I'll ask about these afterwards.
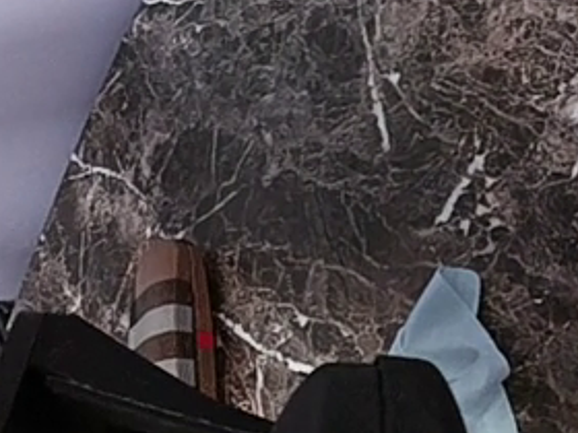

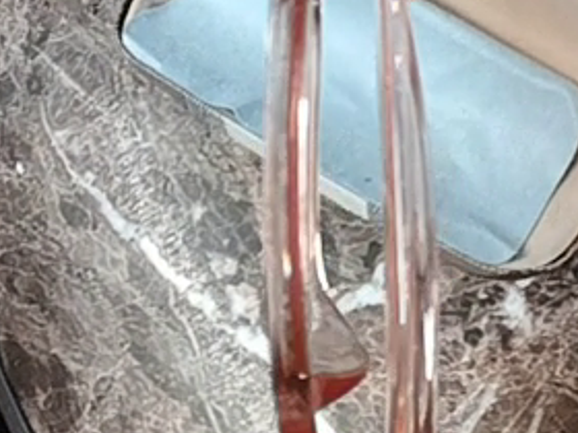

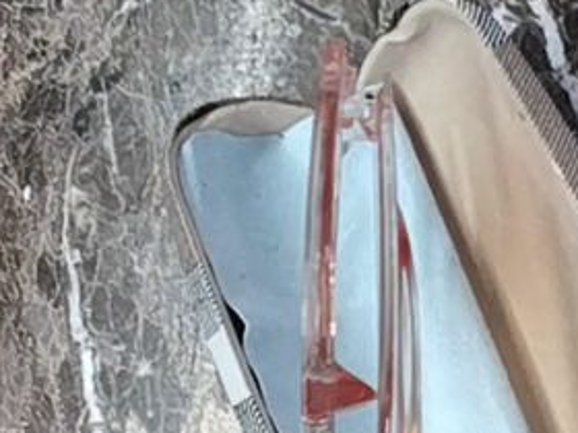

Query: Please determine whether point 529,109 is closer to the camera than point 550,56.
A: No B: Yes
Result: B
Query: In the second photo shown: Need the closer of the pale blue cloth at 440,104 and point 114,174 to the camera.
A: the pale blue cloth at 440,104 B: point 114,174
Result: A
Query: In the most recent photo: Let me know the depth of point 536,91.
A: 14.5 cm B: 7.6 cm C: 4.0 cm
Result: A
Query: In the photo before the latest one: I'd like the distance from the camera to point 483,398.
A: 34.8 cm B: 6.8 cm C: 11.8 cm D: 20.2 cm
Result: D
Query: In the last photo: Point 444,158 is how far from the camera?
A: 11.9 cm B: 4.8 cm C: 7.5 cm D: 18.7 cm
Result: D
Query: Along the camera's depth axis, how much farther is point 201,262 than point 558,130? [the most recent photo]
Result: 2.1 cm
